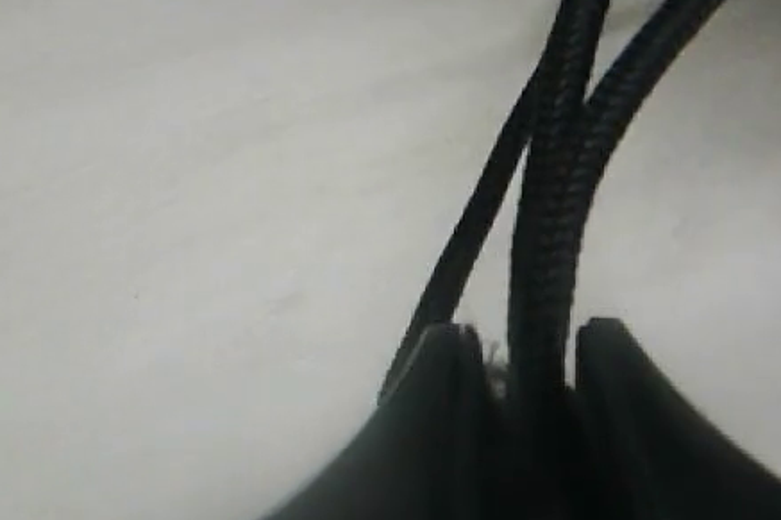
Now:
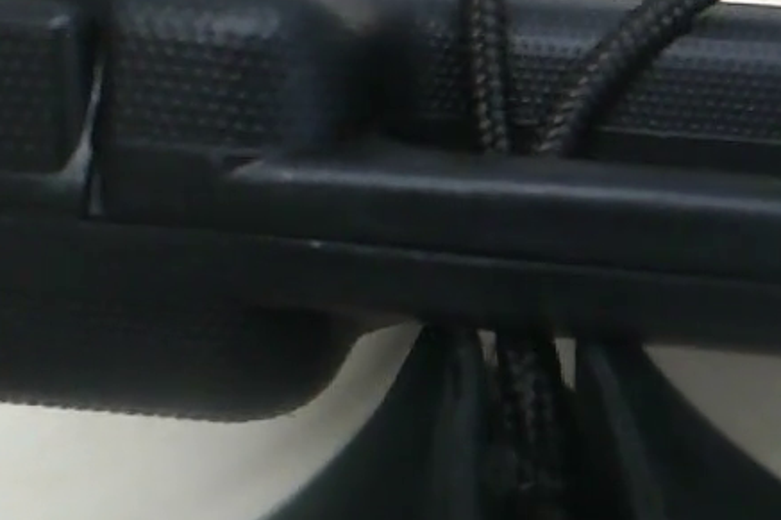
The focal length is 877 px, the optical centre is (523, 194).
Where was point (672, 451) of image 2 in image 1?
on the gripper
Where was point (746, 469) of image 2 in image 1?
on the gripper
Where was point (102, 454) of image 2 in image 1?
out of view
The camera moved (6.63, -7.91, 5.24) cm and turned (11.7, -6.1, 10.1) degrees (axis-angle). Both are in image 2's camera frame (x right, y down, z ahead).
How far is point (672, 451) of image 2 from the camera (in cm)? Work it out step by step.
In image 1: it moves with the camera, so can't triangulate
Depth ≈ 8.3 cm
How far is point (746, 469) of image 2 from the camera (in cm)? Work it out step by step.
In image 1: it moves with the camera, so can't triangulate
Depth ≈ 8.1 cm
